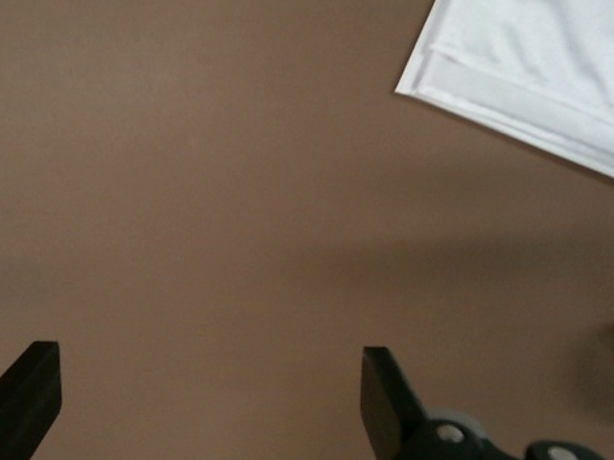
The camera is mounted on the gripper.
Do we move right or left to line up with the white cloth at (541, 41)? right
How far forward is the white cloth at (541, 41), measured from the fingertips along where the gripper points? 11.2 in
